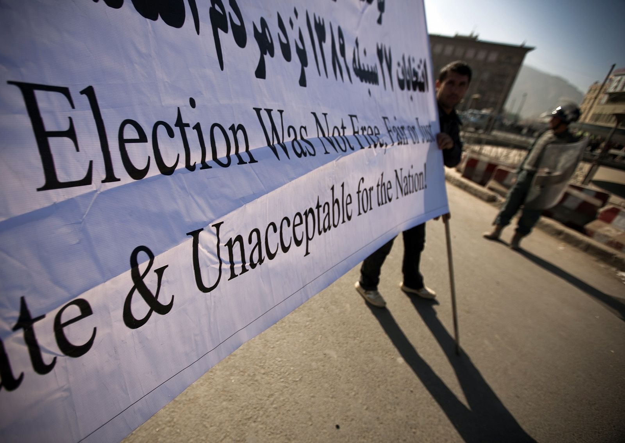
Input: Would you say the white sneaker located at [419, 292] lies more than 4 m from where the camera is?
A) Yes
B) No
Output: B
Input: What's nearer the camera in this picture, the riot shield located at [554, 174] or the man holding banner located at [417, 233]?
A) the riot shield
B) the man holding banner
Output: B
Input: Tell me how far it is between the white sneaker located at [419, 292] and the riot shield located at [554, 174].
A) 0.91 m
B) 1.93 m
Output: B
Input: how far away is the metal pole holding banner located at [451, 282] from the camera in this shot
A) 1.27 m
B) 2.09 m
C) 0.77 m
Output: B
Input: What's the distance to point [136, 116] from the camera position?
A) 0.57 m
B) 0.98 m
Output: B
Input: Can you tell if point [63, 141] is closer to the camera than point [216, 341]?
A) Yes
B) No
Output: A
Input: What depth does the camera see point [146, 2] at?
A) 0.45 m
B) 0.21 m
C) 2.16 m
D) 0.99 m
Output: D
